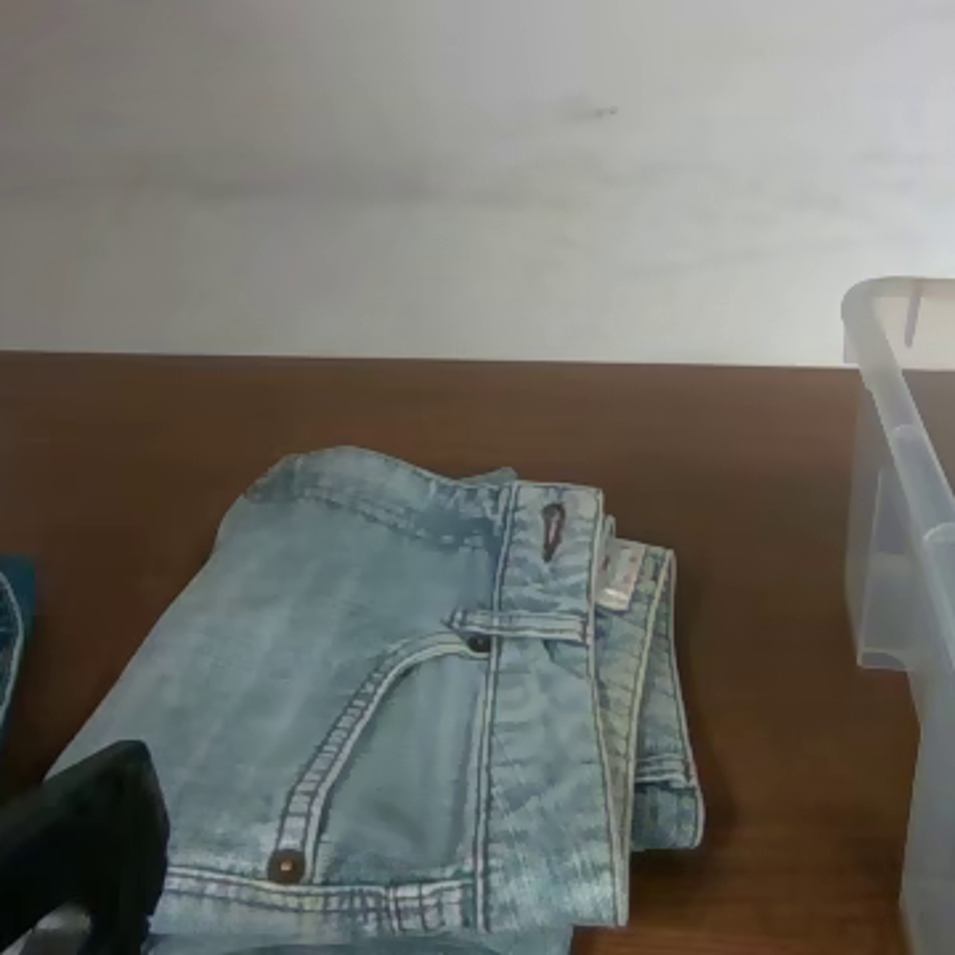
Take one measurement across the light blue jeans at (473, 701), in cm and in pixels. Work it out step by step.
Actual span ≈ 19.4 cm
Edge pixels: (115, 688), (680, 710)
Span in pixels = √((680 − 115)² + (710 − 688)²) = 565 px
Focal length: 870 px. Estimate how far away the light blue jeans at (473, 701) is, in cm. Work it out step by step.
Distance from the camera = focal length × actual span ÷ span in pixels = 870 × 19.4 ÷ 565 = 29.9 cm
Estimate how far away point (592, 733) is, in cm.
27.8
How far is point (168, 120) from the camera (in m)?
0.572
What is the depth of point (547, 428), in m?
0.544
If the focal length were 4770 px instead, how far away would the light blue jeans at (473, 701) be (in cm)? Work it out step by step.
Distance from the camera = focal length × actual span ÷ span in pixels = 4770 × 19.4 ÷ 565 = 163.8 cm
